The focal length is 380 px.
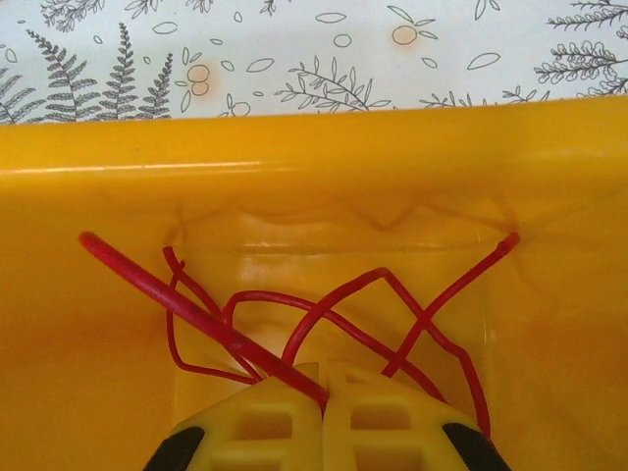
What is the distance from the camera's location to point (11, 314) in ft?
0.238

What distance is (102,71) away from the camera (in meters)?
0.154

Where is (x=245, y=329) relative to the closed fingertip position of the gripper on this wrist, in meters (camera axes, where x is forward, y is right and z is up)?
(0.030, -0.024, 0.005)

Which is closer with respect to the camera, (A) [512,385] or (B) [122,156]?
(B) [122,156]

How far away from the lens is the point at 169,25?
0.153 metres

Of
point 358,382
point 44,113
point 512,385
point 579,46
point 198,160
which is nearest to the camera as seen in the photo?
point 198,160

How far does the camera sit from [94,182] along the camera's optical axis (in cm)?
5.6

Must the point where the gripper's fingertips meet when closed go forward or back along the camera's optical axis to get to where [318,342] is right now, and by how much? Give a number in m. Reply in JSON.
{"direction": "forward", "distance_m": 0.028}

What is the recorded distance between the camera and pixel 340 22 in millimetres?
143

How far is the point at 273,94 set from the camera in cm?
14.1

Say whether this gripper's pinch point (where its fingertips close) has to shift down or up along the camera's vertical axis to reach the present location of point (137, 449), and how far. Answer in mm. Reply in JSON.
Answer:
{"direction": "down", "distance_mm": 24}

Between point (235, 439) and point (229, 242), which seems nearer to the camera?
point (235, 439)

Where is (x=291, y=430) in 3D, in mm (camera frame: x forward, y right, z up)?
(63, -4, -32)

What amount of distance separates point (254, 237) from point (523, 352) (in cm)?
7.9

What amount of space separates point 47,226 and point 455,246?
0.340ft

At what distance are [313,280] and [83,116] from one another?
0.375 ft

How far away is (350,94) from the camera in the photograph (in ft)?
0.450

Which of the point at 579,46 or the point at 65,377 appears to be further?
the point at 579,46

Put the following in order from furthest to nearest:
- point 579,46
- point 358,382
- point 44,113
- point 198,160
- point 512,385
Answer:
point 44,113 → point 579,46 → point 512,385 → point 358,382 → point 198,160

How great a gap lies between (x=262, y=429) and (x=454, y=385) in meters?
0.069

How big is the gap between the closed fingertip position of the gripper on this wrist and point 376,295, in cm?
3.6

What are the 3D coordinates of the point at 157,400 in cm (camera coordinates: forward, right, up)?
(11.4, -4.8, -5.0)

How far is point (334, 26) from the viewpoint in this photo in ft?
0.469

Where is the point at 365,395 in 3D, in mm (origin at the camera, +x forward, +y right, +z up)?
(72, 9, -30)

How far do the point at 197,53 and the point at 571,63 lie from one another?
0.135 meters

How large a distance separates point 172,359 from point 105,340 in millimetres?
29

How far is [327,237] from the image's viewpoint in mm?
108
